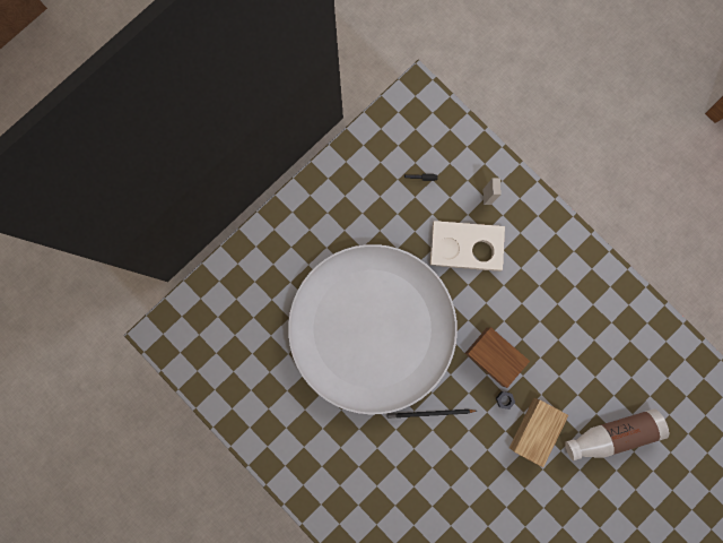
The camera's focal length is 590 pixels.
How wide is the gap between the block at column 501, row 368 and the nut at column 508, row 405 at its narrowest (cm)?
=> 0.8
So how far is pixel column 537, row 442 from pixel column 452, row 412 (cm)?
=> 13.8
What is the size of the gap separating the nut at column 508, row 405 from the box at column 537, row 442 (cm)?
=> 2.7
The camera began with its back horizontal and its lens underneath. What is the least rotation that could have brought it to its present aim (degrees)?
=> 6
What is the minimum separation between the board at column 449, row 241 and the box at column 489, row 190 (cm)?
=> 3.7
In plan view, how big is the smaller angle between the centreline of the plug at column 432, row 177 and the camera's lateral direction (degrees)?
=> 2
